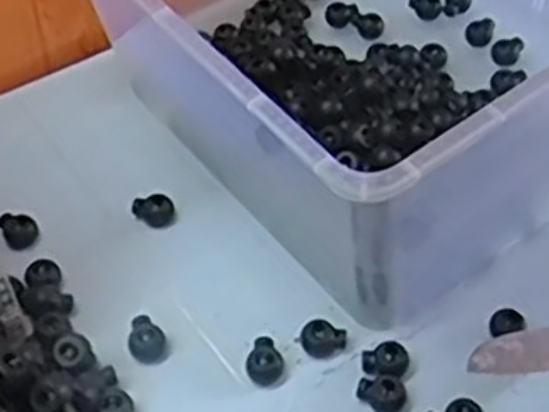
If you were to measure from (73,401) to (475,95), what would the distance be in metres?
0.294

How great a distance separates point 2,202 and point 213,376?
0.170 meters

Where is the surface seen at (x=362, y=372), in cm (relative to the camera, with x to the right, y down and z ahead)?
(4.2, 7.8, 46.0)

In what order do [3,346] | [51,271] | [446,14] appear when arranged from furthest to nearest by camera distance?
1. [446,14]
2. [51,271]
3. [3,346]

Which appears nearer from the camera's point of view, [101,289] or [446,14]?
[101,289]

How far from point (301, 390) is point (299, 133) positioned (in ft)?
0.473

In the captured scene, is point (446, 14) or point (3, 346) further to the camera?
point (446, 14)

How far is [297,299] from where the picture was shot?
499mm

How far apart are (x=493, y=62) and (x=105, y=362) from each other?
0.988 feet

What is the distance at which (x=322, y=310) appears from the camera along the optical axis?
491mm

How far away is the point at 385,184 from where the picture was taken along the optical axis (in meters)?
0.355

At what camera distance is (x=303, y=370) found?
1.542 feet

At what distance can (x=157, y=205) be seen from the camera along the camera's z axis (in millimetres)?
535

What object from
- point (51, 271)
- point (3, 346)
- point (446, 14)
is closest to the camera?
point (3, 346)

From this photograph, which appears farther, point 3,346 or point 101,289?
point 101,289

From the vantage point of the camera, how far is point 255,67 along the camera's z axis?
1.950 ft

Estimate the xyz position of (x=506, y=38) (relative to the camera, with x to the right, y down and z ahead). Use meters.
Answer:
(0.149, -0.108, 0.603)

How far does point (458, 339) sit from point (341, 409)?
0.071 m

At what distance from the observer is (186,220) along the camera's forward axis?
1.768 feet

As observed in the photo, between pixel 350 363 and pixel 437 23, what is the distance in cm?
27.1

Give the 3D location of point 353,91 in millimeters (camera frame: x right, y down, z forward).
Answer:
(47, -67, 557)

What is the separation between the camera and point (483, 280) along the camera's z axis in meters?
0.507

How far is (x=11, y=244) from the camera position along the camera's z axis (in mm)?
523
